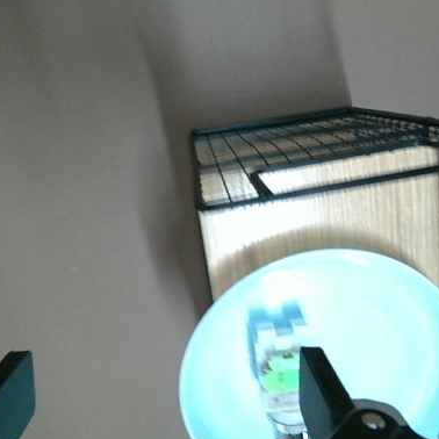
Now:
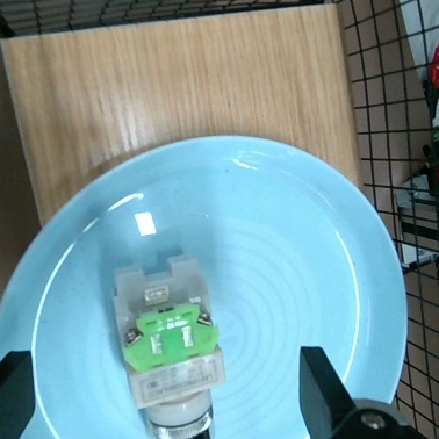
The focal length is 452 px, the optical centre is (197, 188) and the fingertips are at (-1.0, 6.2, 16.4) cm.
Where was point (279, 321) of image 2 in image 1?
[368, 361]
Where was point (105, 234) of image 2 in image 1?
[251, 301]
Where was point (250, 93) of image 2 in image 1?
[359, 207]
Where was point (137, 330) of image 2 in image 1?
[269, 367]
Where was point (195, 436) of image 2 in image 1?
[299, 433]
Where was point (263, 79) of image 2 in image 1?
[370, 199]
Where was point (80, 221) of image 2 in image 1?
[238, 296]
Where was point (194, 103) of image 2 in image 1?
[317, 215]
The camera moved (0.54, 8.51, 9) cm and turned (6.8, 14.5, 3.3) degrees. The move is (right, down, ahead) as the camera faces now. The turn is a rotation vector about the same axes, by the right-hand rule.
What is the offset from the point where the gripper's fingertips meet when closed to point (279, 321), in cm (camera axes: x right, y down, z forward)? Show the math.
Same point in image 1: (368, 361)
Lens distortion: small
Corrected for the turn = (368, 361) rotated by (-6.8, -14.5, -3.3) degrees = (262, 405)
Parallax in y = 405 - 321 = 84 px
Pixels from centre = 405 - 188 = 217 px
Depth = (focal length × move down - pixels from centre × move ahead) / parallax = (452 × 8.51 - 217 × 9) / 84 = (3846.52 - 1953) / 84 = 1893.52 / 84 = 22.5 cm
Right of the camera = (x - centre x) × depth / focal length = (279 - 197) × 22.5 / 452 = 4.1 cm
Down from the camera = (y - centre y) × depth / focal length = (321 - 188) × 22.5 / 452 = 6.6 cm
From the fingertips = (right, down, depth) - fingertips = (4.1, 6.6, 22.5) - (-1.0, 6.2, 16.4) = (5.1, 0.4, 6.1) cm
If I closed now, would that point be between the fingertips? no
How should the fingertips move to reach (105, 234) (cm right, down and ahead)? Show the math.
Same point in image 1: (251, 301)
Lens distortion: small
Corrected for the turn = (251, 301) rotated by (-6.8, -14.5, -3.3) degrees = (144, 360)
Parallax in y = 360 - 234 = 126 px
Pixels from centre = 360 - 188 = 172 px
Depth = (focal length × move down - pixels from centre × move ahead) / parallax = (452 × 8.51 - 172 × 9) / 126 = (3846.52 - 1548) / 126 = 2298.52 / 126 = 18.2 cm
Right of the camera = (x - centre x) × depth / focal length = (105 - 197) × 18.2 / 452 = -3.7 cm
Down from the camera = (y - centre y) × depth / focal length = (234 - 188) × 18.2 / 452 = 1.9 cm
From the fingertips = (right, down, depth) - fingertips = (-3.7, 1.9, 18.2) - (-1.0, 6.2, 16.4) = (-2.7, -4.3, 1.8) cm
If I closed now, would that point be between the fingertips? no
